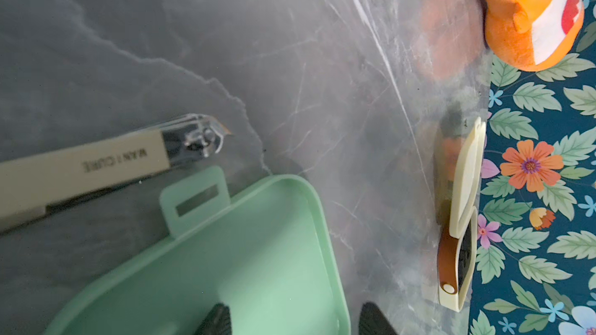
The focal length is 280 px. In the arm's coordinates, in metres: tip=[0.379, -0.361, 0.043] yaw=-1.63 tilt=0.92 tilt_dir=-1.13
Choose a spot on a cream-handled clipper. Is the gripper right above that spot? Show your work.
Cream-handled clipper: at (12, 192)
Going straight down, the gripper lands at: (251, 290)
Offset right in the image: about -0.064 m
Offset up in the image: about 0.047 m
Image right, in the arm's axes = (cos(yaw), sin(yaw)) = (cos(-1.63), sin(-1.63)) = (-0.059, -0.998)
Image up, in the arm's axes = (-sin(yaw), cos(yaw)) = (0.998, -0.059)
Move = offset right * image right + offset up * image up = -0.064 * (-0.059, -0.998) + 0.047 * (0.998, -0.059) = (0.051, 0.061) m
New position = tip + move = (0.379, -0.361) + (0.051, 0.061) = (0.430, -0.300) m
Length of the move = sqrt(0.051^2 + 0.061^2) = 0.080 m
Lined up (within 0.02 m)? 0.080 >= 0.02, so no
